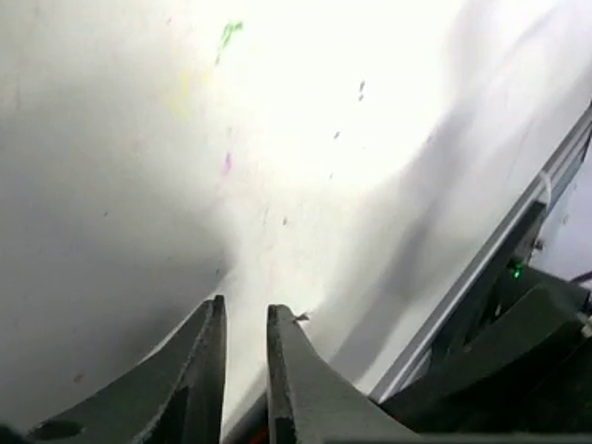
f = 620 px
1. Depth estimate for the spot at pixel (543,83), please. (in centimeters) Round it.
Roughly 40 centimeters from the viewpoint.
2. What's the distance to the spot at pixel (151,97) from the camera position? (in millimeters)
The depth is 117 millimeters.
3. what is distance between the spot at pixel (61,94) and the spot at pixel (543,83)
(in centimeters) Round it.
approx 36 centimeters
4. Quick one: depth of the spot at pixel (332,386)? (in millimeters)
It's about 93 millimeters away.
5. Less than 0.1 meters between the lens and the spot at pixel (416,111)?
no
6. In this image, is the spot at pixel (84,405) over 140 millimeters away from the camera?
no
